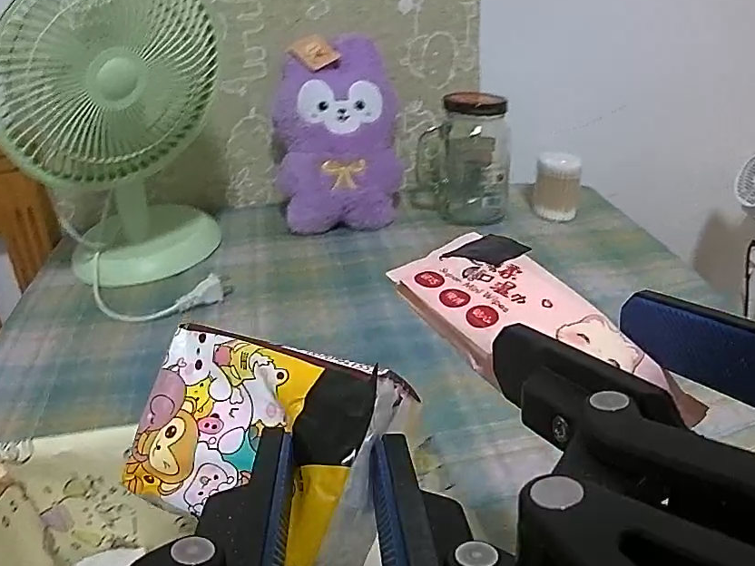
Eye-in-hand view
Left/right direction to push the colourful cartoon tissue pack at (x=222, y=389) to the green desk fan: left.
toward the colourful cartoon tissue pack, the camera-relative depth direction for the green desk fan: closer
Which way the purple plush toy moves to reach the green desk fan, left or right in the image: left.
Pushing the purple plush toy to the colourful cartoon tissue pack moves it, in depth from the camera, closer
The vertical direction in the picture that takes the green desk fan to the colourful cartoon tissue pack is down.
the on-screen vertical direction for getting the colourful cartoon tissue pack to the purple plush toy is up
